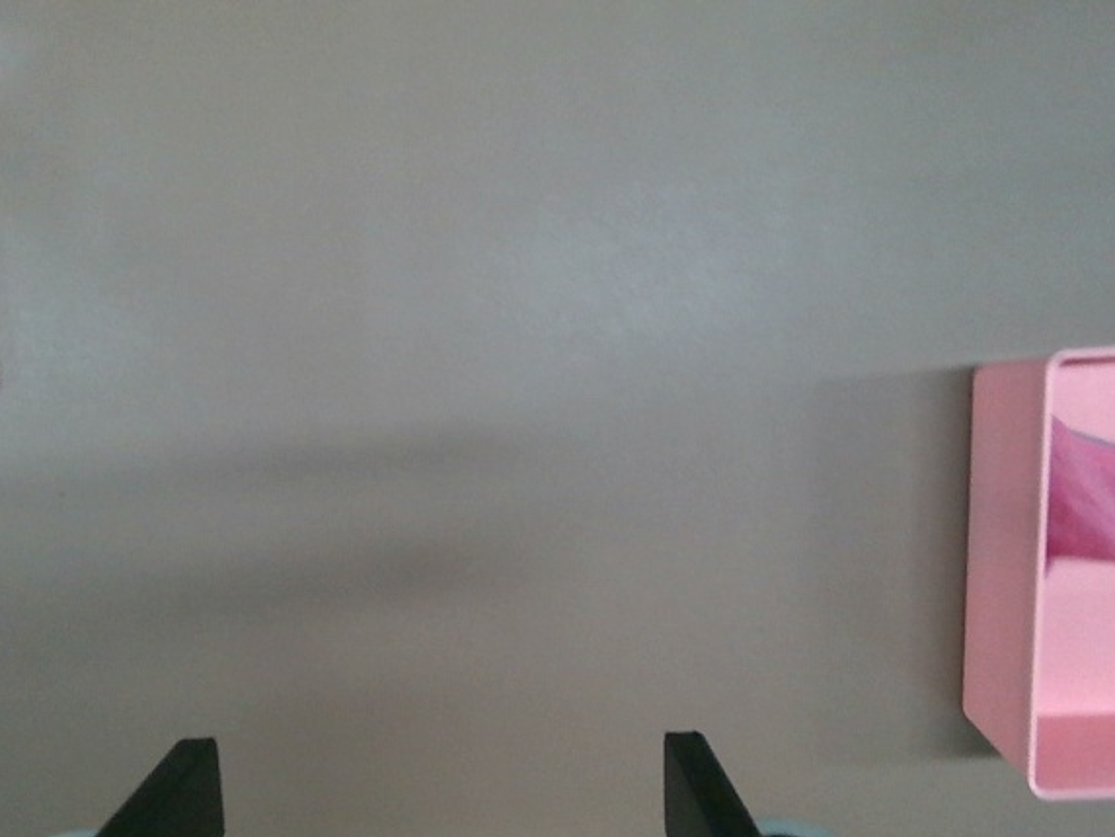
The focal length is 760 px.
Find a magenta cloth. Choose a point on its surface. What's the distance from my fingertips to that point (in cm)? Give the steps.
Where the fingertips would meet: pixel (446, 746), depth ≈ 16.4 cm
Magenta cloth: pixel (1082, 459), depth ≈ 59.6 cm
Forward = object depth - fingertip depth = 59.6 - 16.4 = 43.2 cm
Right of the fingertips ≈ 47.9 cm
Down from the fingertips ≈ -6.9 cm
Total distance = sqrt(forward^2 + right^2 + down^2) = sqrt(43.2^2 + 47.9^2 + (-6.9)^2) = 64.9 cm
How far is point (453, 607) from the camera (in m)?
0.643
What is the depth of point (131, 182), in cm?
59.8
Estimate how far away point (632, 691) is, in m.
0.647
